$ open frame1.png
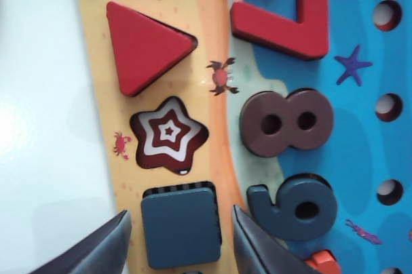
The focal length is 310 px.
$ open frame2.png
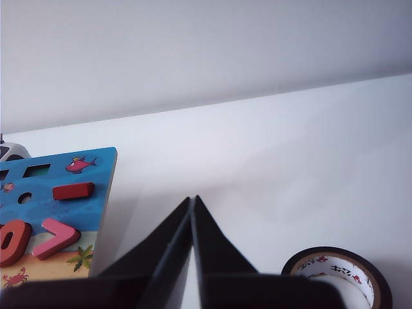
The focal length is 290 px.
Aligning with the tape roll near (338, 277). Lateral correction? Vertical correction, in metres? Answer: Right: 0.095 metres / down: 0.080 metres.
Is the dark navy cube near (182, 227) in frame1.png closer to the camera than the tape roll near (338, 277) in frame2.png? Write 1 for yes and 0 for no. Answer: 1
